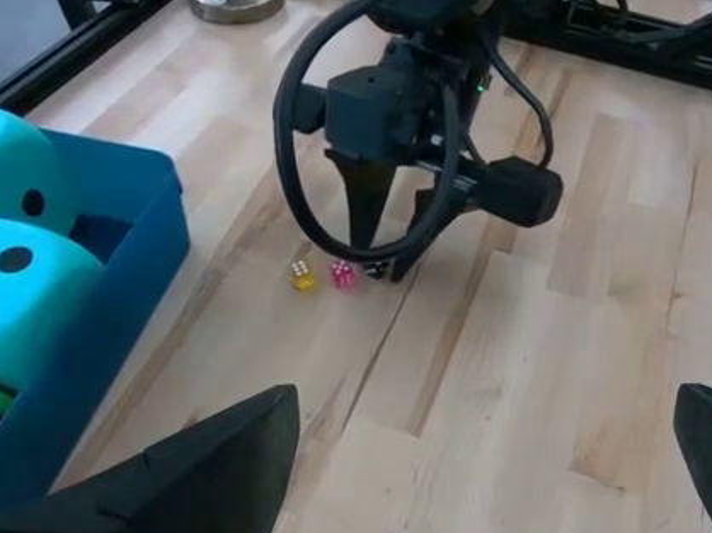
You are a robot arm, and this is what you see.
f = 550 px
1. Would the part of the blue tray at (14, 457) be in the half of this photo touching the neighbouring image if the neighbour went on the right?
No.
2. When the blue tray at (14, 457) is dragged toward the photo's centre, which side of it leads, right or left?
Right.
